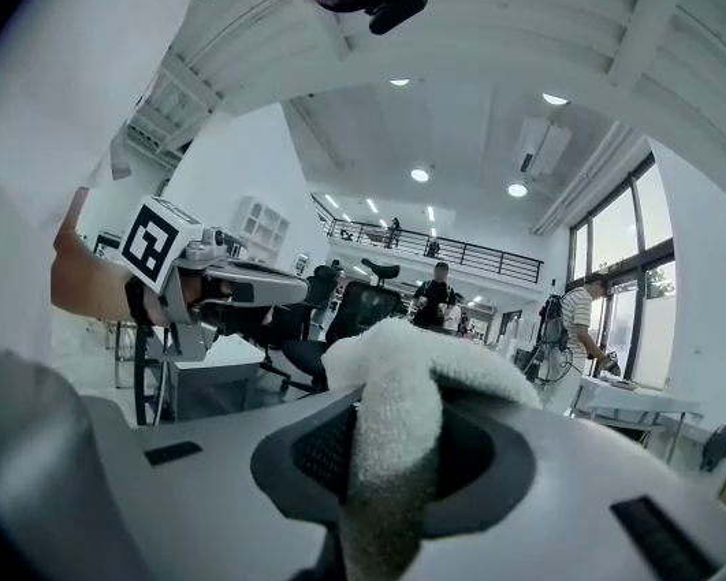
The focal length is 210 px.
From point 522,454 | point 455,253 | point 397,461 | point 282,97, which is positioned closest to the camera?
point 522,454

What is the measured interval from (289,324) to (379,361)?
186.3 centimetres

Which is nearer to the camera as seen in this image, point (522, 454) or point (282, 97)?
point (522, 454)

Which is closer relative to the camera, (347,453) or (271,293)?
(347,453)

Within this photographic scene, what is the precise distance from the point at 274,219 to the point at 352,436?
4.555 metres

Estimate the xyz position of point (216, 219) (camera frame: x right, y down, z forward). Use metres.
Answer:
(-2.259, -1.036, 2.785)

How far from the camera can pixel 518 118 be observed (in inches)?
86.55

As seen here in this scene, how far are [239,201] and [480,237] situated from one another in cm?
595.4

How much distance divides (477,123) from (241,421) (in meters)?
4.527

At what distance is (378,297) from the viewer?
194.2cm

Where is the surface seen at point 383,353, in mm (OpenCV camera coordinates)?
(9, 29, 93)

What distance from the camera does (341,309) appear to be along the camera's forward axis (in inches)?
78.80

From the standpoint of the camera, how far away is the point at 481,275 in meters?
5.477

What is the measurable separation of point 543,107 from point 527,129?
54.9 centimetres

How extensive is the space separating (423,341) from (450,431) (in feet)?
0.129

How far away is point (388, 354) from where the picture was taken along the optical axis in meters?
0.090

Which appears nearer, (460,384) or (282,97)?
(460,384)

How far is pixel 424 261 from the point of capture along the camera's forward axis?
5.739 metres

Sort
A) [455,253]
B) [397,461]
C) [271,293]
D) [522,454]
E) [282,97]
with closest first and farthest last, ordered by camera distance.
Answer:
[522,454], [397,461], [271,293], [282,97], [455,253]

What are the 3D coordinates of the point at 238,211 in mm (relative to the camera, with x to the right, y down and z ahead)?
(-2126, -1290, 3150)

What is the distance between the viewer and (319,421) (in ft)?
0.223

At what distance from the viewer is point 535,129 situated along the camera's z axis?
2.202 metres

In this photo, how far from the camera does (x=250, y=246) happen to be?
12.044 feet
